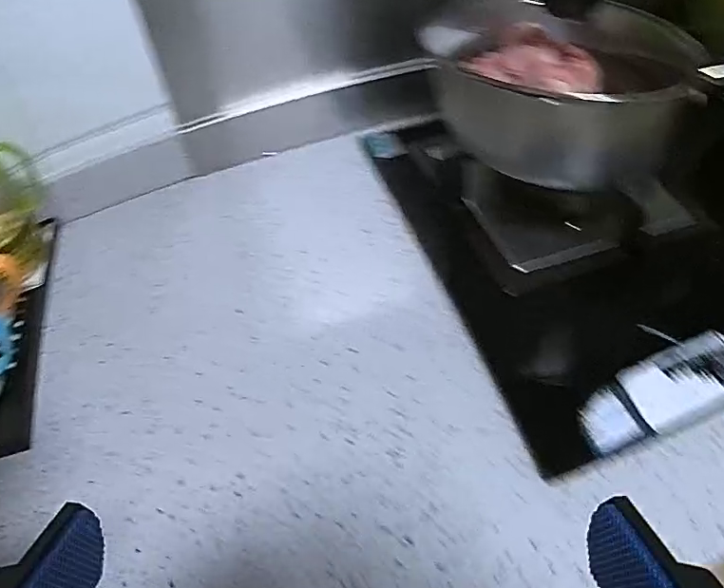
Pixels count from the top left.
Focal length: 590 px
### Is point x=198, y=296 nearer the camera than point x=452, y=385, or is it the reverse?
Point x=452, y=385.

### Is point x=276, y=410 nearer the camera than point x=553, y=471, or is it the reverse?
Point x=553, y=471.

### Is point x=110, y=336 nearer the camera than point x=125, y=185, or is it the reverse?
Point x=110, y=336.

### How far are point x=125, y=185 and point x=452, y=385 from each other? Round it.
~0.42 m.

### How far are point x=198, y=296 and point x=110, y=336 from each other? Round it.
~0.08 m.

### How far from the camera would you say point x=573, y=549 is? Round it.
~0.30 m.

